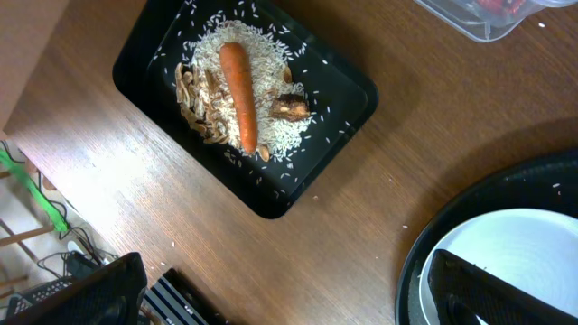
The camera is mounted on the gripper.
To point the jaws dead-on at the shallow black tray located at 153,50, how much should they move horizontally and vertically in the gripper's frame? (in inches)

left 6.8, up 1.5

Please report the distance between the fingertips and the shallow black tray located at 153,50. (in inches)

14.5

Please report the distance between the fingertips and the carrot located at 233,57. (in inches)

10.8

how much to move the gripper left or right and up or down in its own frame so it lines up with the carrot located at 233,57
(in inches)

left 2.4, up 1.4

